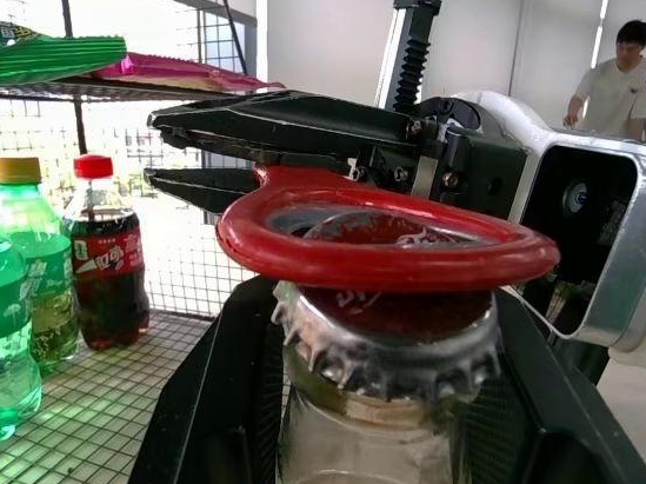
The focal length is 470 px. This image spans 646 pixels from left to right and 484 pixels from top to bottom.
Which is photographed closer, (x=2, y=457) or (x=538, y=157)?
(x=538, y=157)

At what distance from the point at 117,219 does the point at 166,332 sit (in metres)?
0.114

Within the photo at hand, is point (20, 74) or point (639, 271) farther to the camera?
point (20, 74)

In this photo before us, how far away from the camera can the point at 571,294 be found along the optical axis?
105 millimetres

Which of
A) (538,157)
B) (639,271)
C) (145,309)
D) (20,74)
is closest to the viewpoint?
(639,271)

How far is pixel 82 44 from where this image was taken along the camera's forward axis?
17.9cm

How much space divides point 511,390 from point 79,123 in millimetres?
462

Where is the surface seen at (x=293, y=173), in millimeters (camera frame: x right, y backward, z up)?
(-7, -109, 16)

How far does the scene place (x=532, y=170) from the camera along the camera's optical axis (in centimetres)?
12.3

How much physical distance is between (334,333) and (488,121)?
9.6cm

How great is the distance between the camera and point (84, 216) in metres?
0.355

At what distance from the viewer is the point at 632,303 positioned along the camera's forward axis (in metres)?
0.096

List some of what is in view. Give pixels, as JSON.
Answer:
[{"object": "metal crown cap", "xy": [383, 352]}, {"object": "person", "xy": [617, 75]}]

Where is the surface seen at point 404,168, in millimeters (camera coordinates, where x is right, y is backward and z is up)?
(22, -127, 20)

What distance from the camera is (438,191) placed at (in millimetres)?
126

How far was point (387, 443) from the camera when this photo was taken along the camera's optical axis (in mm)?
73

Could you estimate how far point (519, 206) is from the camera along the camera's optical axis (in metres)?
0.126

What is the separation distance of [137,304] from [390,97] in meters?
0.321
